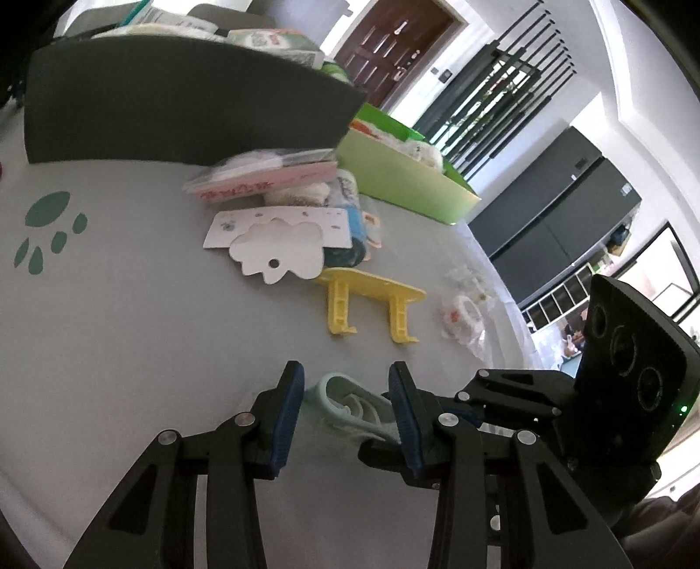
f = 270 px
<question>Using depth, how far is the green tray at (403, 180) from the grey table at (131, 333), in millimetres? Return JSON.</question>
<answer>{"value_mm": 316}</answer>
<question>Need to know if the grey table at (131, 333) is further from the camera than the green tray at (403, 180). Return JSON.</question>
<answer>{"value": false}</answer>
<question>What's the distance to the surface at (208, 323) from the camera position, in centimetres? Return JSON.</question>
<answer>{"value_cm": 13.7}</answer>
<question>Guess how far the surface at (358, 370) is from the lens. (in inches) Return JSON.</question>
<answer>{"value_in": 6.9}</answer>
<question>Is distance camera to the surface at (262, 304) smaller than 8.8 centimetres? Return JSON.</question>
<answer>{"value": false}</answer>
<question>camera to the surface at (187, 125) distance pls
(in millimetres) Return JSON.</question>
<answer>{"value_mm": 151}</answer>
